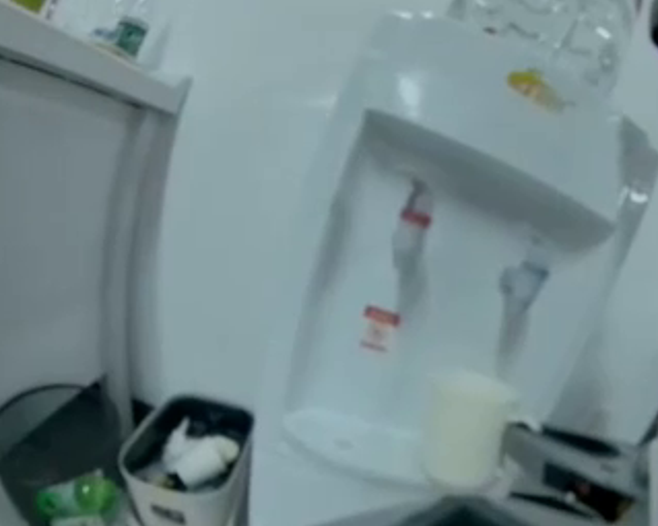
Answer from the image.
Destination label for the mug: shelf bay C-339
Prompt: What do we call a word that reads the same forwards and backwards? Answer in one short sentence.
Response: A word that reads the same both ways is called a palindrome.

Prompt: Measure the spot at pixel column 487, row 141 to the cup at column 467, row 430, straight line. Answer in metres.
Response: Roughly 0.239 meters.

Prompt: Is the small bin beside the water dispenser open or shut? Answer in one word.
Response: Open

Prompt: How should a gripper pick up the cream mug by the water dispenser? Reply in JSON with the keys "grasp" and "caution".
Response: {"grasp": "hold it gently by the handle or around the body", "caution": "keep it level in case it holds liquid"}

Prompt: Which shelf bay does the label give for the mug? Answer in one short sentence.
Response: The label gives shelf bay C-339 for the mug.

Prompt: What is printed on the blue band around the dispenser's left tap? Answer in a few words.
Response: The band is red, not blue.

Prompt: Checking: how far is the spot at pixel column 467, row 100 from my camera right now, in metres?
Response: Roughly 0.223 meters.

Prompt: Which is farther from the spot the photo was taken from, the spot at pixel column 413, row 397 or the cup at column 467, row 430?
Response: The spot at pixel column 413, row 397.

